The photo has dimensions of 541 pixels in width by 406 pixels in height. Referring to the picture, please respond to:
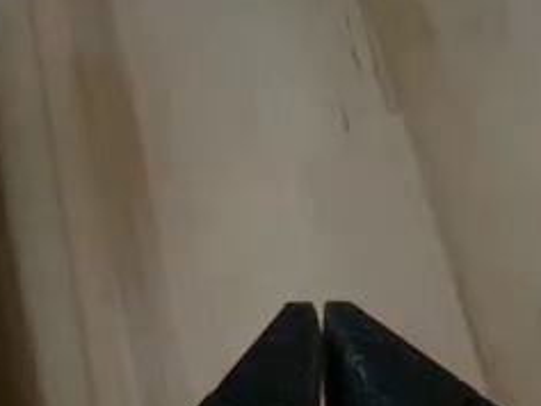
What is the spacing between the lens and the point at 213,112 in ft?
0.955

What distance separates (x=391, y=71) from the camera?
258 millimetres

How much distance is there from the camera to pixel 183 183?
11.56 inches

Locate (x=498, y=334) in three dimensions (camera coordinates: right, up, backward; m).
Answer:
(0.071, -0.041, -0.229)

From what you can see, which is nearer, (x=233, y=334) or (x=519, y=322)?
(x=519, y=322)

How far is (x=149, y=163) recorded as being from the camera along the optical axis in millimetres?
303

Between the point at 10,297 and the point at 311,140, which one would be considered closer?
the point at 311,140

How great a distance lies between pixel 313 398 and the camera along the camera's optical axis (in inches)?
3.00

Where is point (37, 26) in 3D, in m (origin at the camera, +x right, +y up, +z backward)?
(-0.109, 0.083, -0.346)

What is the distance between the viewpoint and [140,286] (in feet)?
0.973

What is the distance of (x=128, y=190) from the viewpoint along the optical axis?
12.05 inches

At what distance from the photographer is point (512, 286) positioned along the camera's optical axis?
9.03 inches

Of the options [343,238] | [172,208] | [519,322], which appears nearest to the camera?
[519,322]

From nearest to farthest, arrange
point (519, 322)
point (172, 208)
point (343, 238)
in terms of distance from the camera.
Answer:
point (519, 322), point (343, 238), point (172, 208)

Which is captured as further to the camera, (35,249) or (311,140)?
(35,249)

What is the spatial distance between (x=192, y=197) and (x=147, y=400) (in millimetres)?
81

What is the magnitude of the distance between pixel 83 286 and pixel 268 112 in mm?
109

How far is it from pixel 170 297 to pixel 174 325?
0.43 inches

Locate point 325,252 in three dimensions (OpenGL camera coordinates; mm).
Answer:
(19, -17, -261)

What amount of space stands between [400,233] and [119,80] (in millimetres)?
142

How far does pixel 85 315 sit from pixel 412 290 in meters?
0.141

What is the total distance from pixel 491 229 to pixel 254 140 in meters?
0.095

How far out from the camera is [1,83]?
35.2 cm
